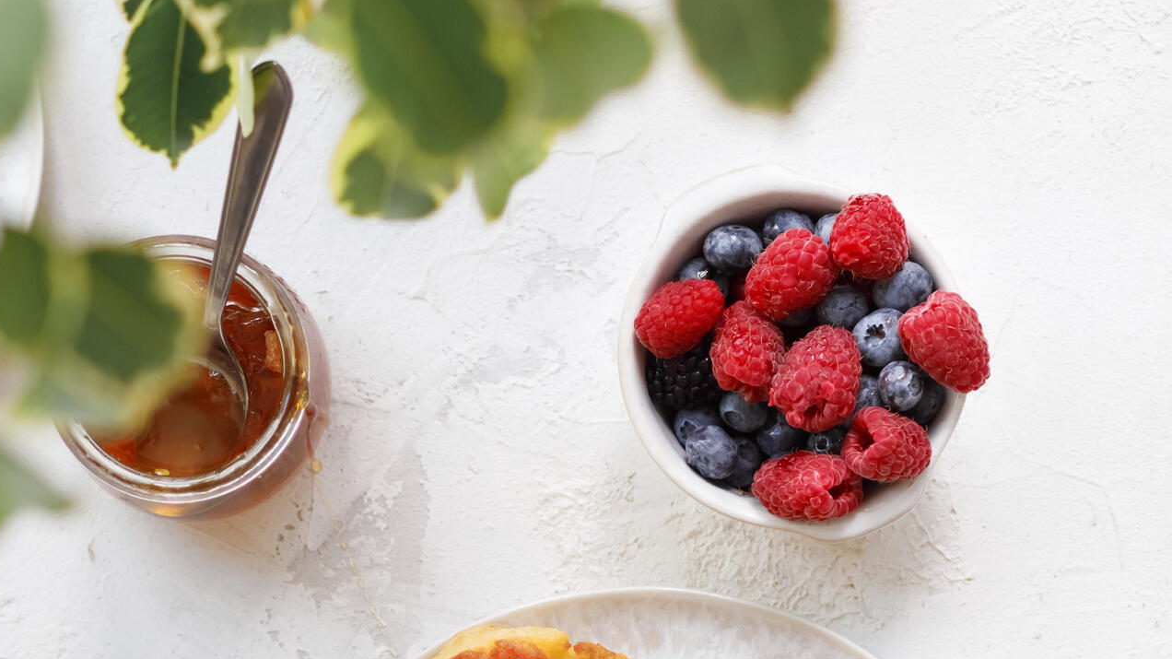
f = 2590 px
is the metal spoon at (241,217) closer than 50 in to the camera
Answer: Yes
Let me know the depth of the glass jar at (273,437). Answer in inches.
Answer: Around 27.5 in
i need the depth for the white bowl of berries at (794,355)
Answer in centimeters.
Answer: Around 66.8 cm
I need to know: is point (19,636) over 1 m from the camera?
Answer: No
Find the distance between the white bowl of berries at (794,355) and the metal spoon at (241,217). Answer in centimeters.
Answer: Around 14.9 cm
